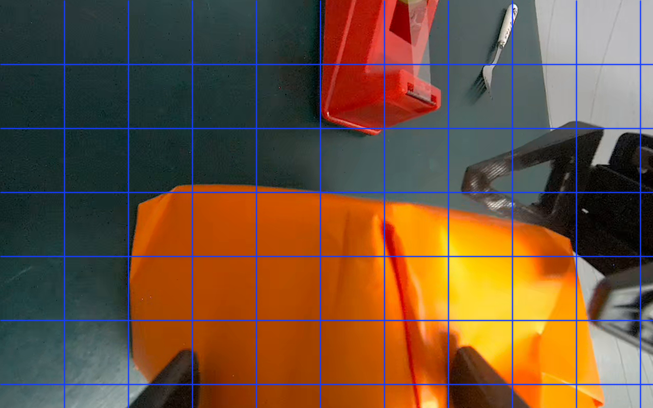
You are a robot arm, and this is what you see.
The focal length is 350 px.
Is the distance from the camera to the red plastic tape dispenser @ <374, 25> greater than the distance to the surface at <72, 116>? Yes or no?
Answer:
Yes.
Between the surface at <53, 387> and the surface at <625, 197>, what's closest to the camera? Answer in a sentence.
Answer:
Between the surface at <53, 387> and the surface at <625, 197>, the lens is nearest to the surface at <53, 387>.
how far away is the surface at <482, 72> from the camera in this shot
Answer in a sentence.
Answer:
Seen from the camera, the surface at <482, 72> lies at a depth of 41.8 centimeters.
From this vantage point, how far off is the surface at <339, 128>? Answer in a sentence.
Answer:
The distance from the camera to the surface at <339, 128> comes out to 25.5 centimeters.
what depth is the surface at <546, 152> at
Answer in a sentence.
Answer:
In camera coordinates, the surface at <546, 152> has a depth of 18.2 centimeters.
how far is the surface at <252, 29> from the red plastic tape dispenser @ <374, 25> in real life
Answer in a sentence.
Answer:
From the red plastic tape dispenser @ <374, 25> to the surface at <252, 29> it is 7.5 centimeters.
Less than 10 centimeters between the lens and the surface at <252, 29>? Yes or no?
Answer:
No.
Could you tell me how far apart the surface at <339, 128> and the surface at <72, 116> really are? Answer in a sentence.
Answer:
The surface at <339, 128> and the surface at <72, 116> are 16.2 centimeters apart.
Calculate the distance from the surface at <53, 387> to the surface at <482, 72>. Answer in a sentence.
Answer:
The distance of the surface at <53, 387> from the surface at <482, 72> is about 46.1 centimeters.
